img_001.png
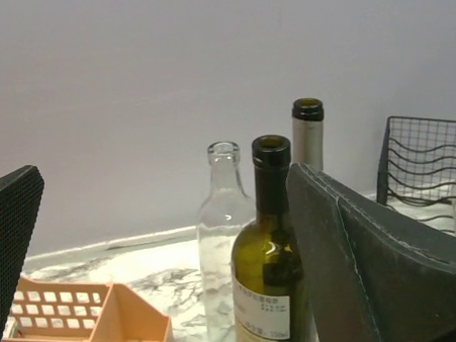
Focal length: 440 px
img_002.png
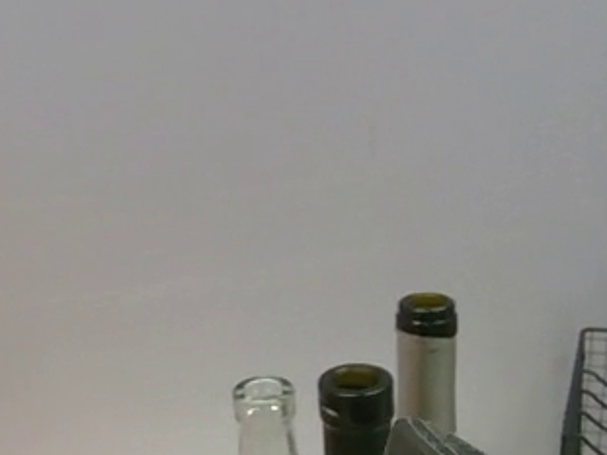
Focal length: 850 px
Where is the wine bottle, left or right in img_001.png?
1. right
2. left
1.
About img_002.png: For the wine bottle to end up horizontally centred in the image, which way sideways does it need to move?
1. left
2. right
1.
